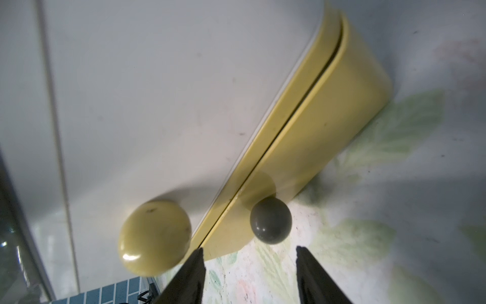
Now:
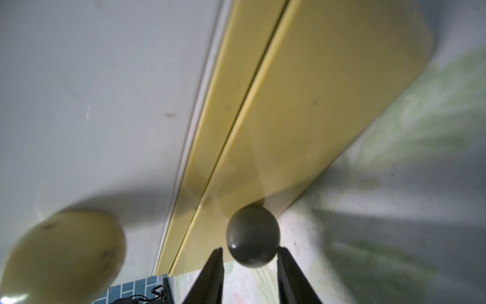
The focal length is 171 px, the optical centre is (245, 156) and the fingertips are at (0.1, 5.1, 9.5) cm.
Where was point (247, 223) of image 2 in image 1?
[269, 210]
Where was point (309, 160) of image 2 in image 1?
[314, 162]
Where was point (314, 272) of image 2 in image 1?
[313, 247]
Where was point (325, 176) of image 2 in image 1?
[321, 174]
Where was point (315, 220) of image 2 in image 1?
[313, 208]
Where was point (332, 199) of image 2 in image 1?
[327, 191]
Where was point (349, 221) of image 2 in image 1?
[339, 206]
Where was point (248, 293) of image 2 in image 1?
[254, 276]
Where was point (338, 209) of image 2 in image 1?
[331, 198]
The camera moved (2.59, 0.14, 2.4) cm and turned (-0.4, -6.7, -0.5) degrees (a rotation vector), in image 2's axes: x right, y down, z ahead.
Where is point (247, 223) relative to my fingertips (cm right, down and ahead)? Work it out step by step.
Same point in image 1: (269, 210)
Lens distortion: small
With the camera's turn undone = (269, 210) rotated by (0.4, 6.7, 0.5) degrees = (289, 210)
Disparity in x = 289 - 247 = 42 px
Pixels from centre = 289 - 245 = 44 px
Depth = (focal length * move right - pixels from centre * move ahead) / disparity = (171 * 2.59 - 44 * 2.4) / 42 = (442.89 - 105.6) / 42 = 337.29 / 42 = 8.0 cm
Right of the camera ~ 0.1 cm
Down from the camera ~ 2.9 cm
Offset = (right, down, depth) - fingertips = (0.1, 2.9, 8.0) - (0.1, 5.1, 9.5) = (0.0, -2.2, -1.5) cm
If I closed now, would that point be between the fingertips? no
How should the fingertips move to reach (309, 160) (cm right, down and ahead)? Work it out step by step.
Same point in image 1: (314, 162)
Lens distortion: small
With the camera's turn undone = (314, 162) rotated by (0.4, 6.7, 0.5) degrees = (338, 162)
Disparity in x = 338 - 309 = 29 px
Pixels from centre = 338 - 245 = 93 px
Depth = (focal length * move right - pixels from centre * move ahead) / disparity = (171 * 2.59 - 93 * 2.4) / 29 = (442.89 - 223.2) / 29 = 219.69 / 29 = 7.6 cm
Right of the camera = (x - centre x) * depth / focal length = (309 - 245) * 7.6 / 171 = 2.8 cm
Down from the camera = (y - centre y) * depth / focal length = (160 - 156) * 7.6 / 171 = 0.2 cm
Offset = (right, down, depth) - fingertips = (2.8, 0.2, 7.6) - (0.1, 5.1, 9.5) = (2.7, -4.9, -1.9) cm
If I closed now, would that point be between the fingertips? no
